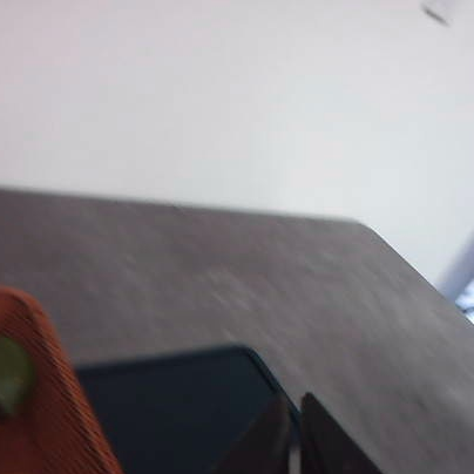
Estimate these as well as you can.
1. What would it take, sideways and vertically, for the arm to point at the brown wicker basket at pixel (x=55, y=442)?
(A) right 20.3cm, down 21.4cm (B) left 20.3cm, down 21.4cm (C) left 20.3cm, up 21.4cm (D) right 20.3cm, up 21.4cm
B
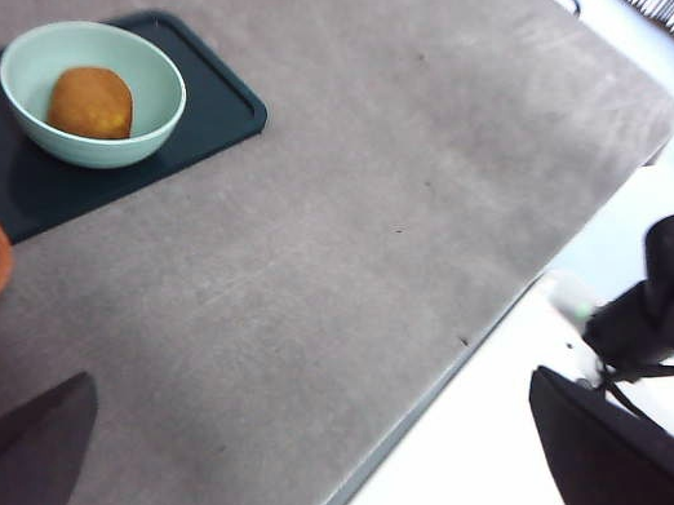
2. What would it take, sideways and vertically, for the arm to point at the mint-green bowl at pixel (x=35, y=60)?
(A) left 20.2cm, up 4.7cm (B) left 20.2cm, down 4.7cm (C) right 20.2cm, up 4.7cm (D) right 20.2cm, down 4.7cm
A
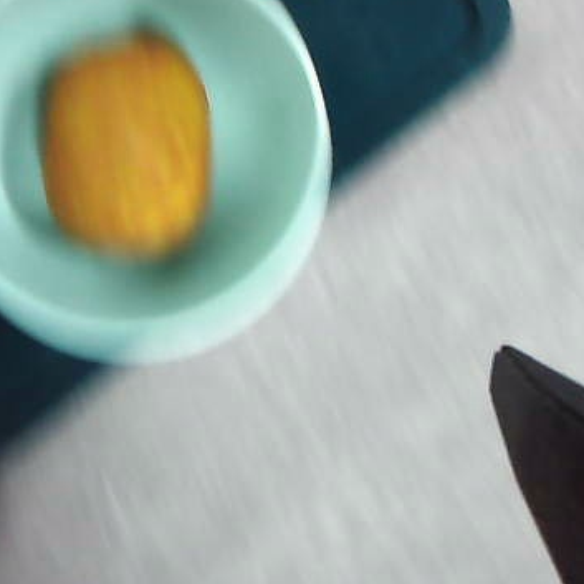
3. What would it take, sideways and vertically, for the arm to point at the round orange-brown fruit?
(A) right 3.0cm, up 0.9cm (B) left 3.0cm, up 0.9cm
B
